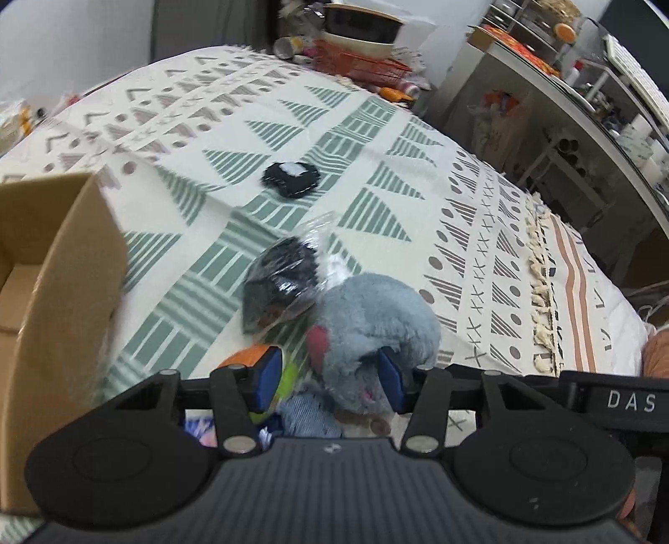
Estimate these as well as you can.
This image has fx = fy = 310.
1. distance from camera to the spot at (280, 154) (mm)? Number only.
335
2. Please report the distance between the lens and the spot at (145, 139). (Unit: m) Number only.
0.300
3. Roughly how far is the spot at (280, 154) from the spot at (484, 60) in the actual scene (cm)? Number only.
41.0
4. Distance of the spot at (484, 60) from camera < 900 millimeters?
yes
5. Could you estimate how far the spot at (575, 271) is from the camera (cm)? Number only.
38.5
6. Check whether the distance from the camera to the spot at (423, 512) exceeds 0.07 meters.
no
